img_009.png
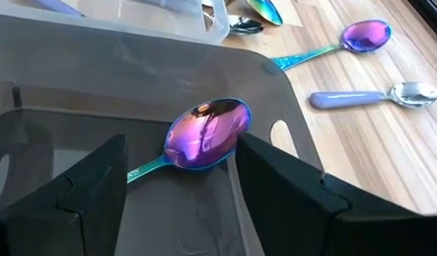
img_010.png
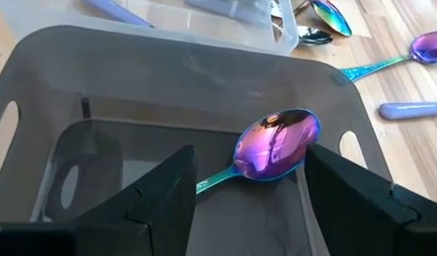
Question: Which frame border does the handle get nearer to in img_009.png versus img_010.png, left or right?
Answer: left

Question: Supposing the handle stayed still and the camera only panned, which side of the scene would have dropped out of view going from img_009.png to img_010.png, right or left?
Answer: right

